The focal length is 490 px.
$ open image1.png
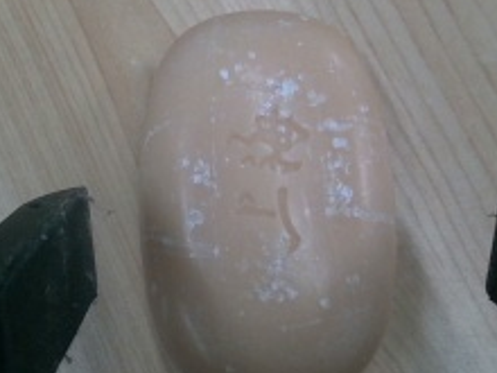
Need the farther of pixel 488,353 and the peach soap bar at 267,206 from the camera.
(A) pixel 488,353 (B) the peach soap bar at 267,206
(A) pixel 488,353
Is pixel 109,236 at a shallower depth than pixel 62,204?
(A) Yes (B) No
(B) No
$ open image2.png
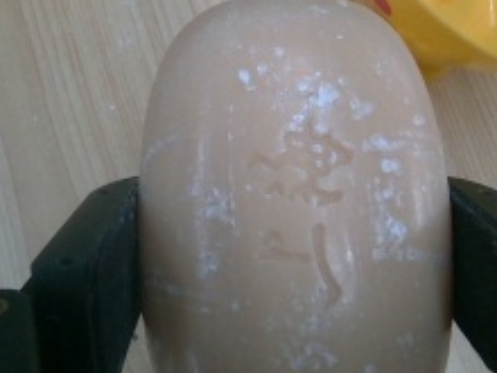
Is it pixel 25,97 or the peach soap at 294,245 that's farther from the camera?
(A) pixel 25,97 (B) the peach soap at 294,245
(A) pixel 25,97
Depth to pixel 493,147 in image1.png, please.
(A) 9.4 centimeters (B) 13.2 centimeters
(B) 13.2 centimeters
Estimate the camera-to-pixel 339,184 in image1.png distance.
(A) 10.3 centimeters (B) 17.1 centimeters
(A) 10.3 centimeters
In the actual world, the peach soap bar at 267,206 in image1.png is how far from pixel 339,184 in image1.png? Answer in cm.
1.6 centimeters
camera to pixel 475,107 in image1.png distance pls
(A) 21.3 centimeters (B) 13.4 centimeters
(B) 13.4 centimeters
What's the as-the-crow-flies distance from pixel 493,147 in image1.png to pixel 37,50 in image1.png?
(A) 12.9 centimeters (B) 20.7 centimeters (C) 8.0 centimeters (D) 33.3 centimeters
(A) 12.9 centimeters
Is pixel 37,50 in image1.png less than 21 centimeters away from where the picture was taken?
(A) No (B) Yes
(B) Yes
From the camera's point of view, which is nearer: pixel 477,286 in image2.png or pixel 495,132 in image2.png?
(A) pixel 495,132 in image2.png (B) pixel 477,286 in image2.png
(B) pixel 477,286 in image2.png
